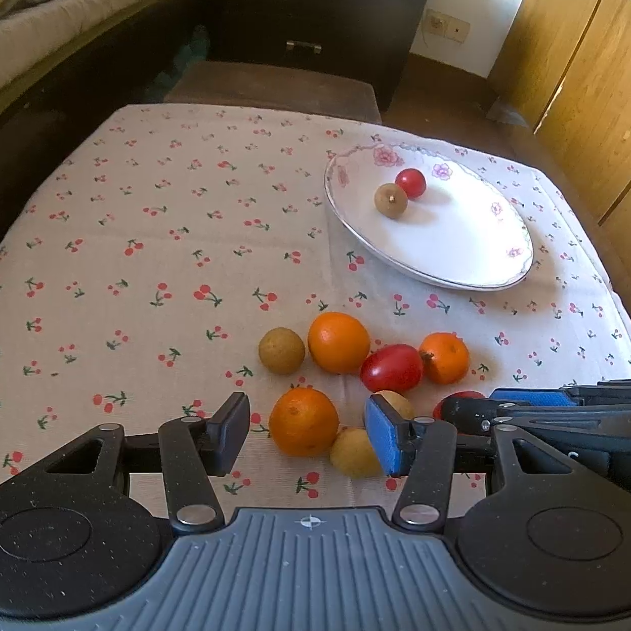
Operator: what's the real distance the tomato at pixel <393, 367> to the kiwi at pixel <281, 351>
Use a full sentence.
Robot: From the tomato at pixel <393, 367> to the kiwi at pixel <281, 351> it is 2.5 inches.
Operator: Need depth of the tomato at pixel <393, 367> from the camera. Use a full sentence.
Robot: The tomato at pixel <393, 367> is at a depth of 8.1 inches.
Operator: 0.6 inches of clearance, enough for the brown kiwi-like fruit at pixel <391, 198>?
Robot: No
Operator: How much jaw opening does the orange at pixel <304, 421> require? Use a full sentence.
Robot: To grasp the orange at pixel <304, 421>, the gripper must open about 1.3 inches.
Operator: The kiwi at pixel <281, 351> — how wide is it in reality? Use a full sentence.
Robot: Measured across, the kiwi at pixel <281, 351> comes to 1.0 inches.
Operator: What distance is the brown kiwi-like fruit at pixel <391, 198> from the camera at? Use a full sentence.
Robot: Measured from the camera, the brown kiwi-like fruit at pixel <391, 198> is 11.4 inches away.
